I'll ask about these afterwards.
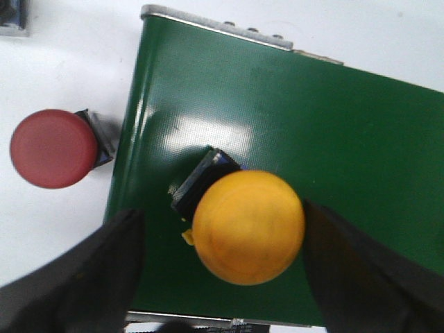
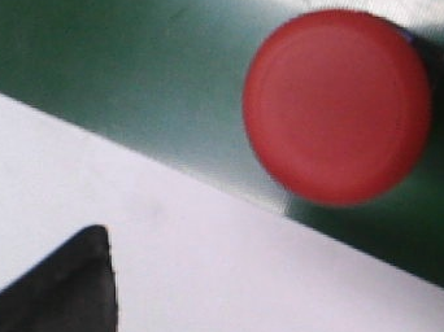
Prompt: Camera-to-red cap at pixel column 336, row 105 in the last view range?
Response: ~11.2 cm

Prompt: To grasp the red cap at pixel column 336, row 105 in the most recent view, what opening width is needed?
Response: ~3.5 cm

